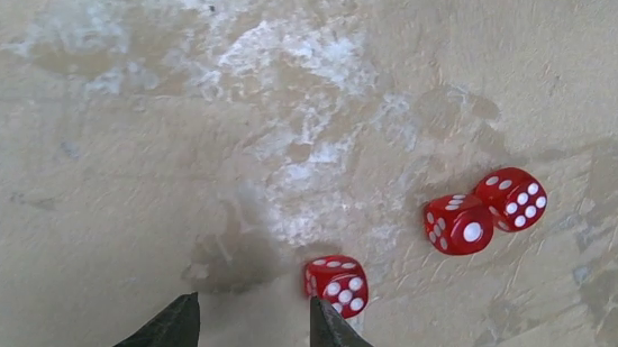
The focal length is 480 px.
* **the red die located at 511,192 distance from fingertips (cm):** 9.7
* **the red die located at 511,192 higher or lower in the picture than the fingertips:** higher
